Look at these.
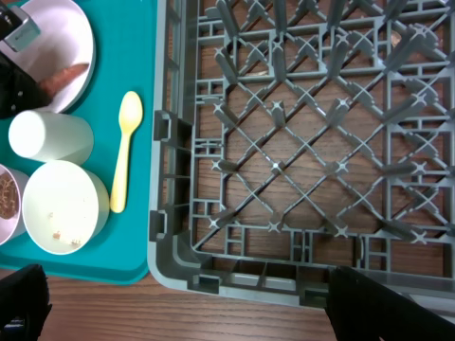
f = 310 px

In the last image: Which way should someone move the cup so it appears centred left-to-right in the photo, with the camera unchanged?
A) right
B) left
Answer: A
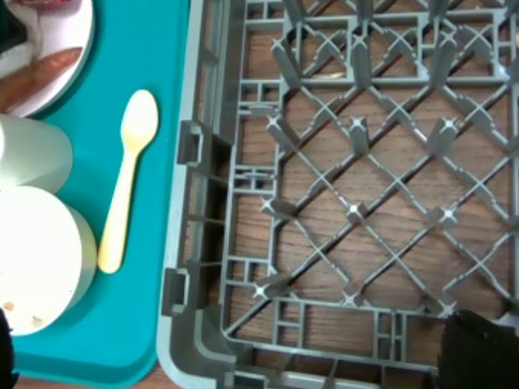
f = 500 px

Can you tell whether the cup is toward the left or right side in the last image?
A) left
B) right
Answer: A
